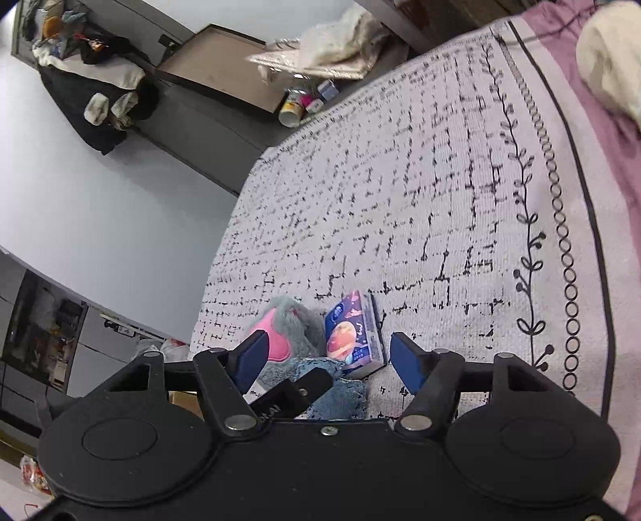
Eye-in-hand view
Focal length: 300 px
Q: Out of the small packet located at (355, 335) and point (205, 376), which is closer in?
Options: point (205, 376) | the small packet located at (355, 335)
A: point (205, 376)
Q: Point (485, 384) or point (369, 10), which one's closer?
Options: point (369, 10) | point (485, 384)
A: point (485, 384)
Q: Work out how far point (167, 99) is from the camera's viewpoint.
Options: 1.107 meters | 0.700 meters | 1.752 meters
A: 1.107 meters
